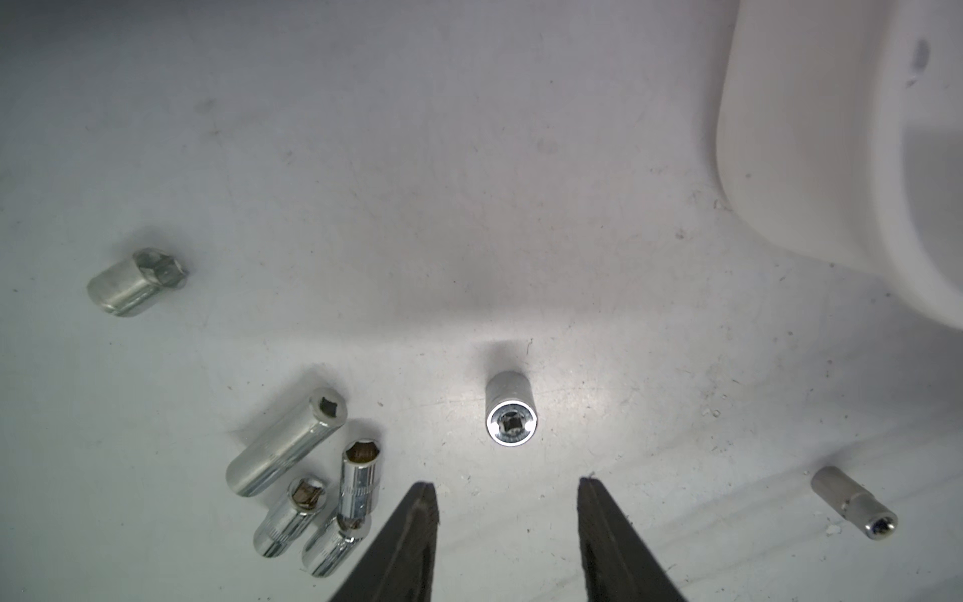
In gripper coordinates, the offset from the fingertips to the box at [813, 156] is 0.072 metres right, 0.081 metres up and 0.019 metres forward.
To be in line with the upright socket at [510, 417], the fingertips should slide 0.006 metres right.
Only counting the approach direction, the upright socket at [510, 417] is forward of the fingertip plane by 0.032 metres.
